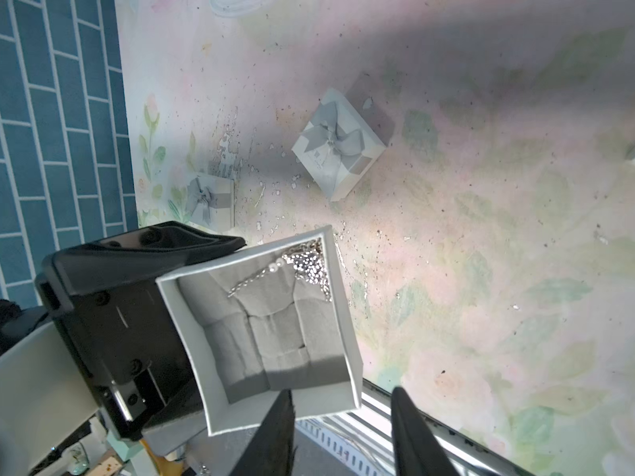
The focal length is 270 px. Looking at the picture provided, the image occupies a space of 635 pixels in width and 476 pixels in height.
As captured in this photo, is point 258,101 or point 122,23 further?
point 122,23

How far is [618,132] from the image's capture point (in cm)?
17.6

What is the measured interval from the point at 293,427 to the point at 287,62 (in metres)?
0.361

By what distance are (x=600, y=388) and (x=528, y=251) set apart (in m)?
0.117

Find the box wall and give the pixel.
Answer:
[347, 330]

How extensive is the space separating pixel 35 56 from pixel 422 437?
0.786m

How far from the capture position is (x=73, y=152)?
1.925 ft

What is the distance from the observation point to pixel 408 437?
6.8cm

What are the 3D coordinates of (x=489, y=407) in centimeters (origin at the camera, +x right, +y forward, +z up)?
(17.3, 25.2, -15.9)

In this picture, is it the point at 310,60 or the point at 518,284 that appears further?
the point at 310,60

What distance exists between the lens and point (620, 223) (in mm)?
181

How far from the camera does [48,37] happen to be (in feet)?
1.764

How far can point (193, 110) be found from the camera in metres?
0.466

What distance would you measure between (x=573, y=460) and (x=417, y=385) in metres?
0.141

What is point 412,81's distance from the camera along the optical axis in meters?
0.254

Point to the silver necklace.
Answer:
[307,264]

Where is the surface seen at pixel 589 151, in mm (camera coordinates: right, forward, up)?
(202, 187, 60)

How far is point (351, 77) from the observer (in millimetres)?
291

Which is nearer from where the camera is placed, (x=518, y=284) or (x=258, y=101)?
(x=518, y=284)
